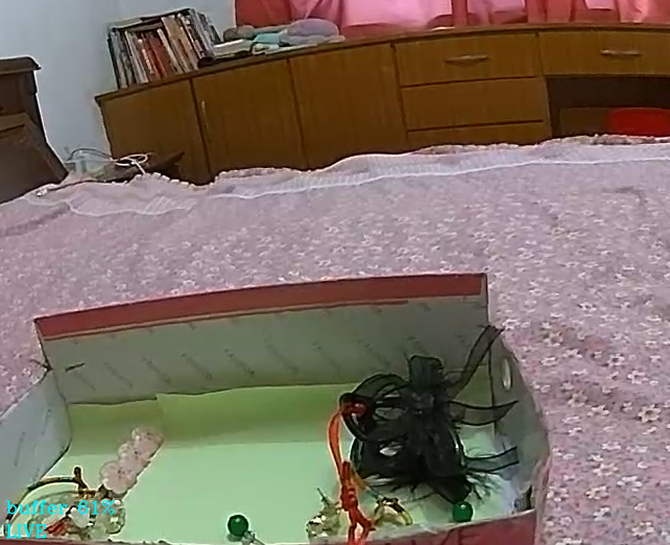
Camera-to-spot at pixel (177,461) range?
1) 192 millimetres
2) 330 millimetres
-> 2
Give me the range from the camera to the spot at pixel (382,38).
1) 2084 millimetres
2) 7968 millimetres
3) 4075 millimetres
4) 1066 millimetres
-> 1
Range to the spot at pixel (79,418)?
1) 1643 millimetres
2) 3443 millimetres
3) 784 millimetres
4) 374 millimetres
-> 4
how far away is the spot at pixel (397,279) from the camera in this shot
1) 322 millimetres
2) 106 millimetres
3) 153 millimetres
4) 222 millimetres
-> 1
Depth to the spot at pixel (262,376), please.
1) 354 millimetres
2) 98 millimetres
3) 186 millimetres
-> 1
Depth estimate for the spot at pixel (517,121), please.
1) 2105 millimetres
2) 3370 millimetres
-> 1
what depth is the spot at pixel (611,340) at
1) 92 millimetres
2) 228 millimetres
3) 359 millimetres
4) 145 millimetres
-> 3
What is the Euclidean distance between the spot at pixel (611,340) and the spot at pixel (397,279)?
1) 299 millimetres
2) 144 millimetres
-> 2
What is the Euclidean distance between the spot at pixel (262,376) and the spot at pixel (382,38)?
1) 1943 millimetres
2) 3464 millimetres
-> 1
